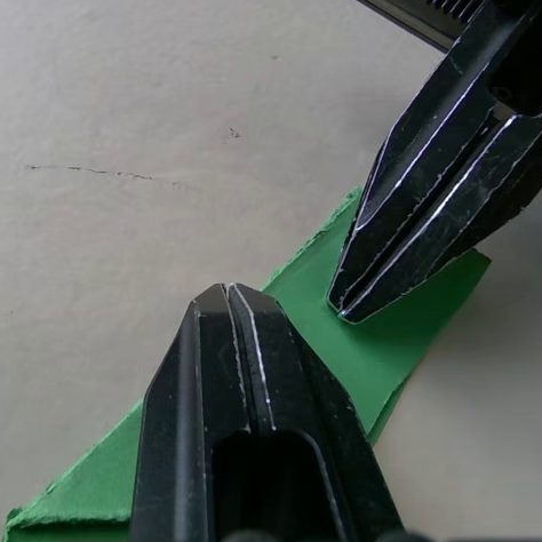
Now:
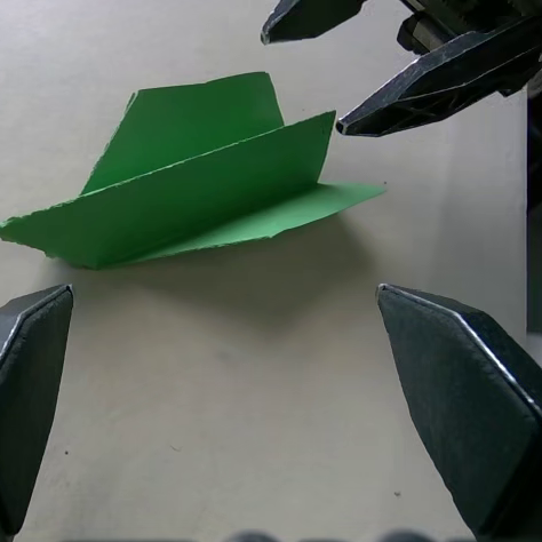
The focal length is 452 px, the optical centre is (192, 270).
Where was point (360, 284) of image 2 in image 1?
[487, 345]
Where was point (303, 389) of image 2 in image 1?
out of view
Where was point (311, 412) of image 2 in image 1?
out of view
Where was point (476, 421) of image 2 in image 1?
on the gripper
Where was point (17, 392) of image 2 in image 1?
on the gripper
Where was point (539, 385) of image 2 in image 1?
on the gripper
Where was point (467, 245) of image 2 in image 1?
out of view
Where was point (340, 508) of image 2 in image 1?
out of view
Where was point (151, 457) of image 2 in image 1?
out of view
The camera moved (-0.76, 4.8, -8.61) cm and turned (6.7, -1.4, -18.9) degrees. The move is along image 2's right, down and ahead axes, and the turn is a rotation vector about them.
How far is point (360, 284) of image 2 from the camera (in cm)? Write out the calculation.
Match in image 1: (487, 345)
Lens distortion: small
Without the rotation = (487, 345) rotated by (-6.7, 1.4, 18.9) degrees = (463, 501)
Shift in y = 501 - 284 = 217 px
Pixels from centre = 501 - 270 = 231 px
Depth = (focal length × move down - pixels from centre × move ahead) / shift = (452 × 4.8 - 231 × (-8.61)) / 217 = (2169.6 - (-1988.91)) / 217 = 4158.51 / 217 = 19.2 cm
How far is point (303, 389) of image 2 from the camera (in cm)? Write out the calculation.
Match in image 1: out of view, so can't triangulate
Estimated depth ≈ 15.5 cm
